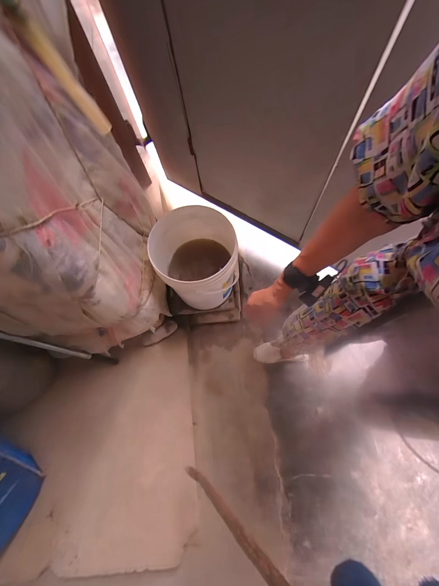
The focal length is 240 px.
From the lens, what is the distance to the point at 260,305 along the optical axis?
50.5 cm

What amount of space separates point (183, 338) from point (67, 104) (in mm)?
879

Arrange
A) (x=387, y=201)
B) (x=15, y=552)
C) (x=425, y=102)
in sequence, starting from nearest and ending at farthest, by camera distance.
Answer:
(x=425, y=102), (x=387, y=201), (x=15, y=552)

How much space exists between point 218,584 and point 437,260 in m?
1.336

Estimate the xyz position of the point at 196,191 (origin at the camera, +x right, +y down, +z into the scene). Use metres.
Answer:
(-0.115, -0.517, 1.200)

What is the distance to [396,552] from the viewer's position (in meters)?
0.854

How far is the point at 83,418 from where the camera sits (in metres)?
1.029

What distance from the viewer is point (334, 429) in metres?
0.970

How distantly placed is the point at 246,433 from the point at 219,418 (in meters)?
0.129

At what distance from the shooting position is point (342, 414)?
973 mm

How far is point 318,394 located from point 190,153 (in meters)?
1.149

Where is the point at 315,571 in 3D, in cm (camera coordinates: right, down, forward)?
(33.9, 98.6, 83.8)

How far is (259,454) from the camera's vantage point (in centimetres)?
99.1

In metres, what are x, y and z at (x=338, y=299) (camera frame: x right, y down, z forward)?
(0.263, 0.014, 0.524)

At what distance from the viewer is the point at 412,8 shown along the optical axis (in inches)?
14.61

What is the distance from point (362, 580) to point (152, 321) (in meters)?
0.814

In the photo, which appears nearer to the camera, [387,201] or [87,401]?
[387,201]

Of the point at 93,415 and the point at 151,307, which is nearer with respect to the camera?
the point at 151,307

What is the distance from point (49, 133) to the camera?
1.441ft

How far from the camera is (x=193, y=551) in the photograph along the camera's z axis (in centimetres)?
92.7

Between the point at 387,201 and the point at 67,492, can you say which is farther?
the point at 67,492

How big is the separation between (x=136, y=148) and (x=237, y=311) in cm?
95.8

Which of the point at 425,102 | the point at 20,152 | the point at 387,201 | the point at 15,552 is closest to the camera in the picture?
the point at 425,102
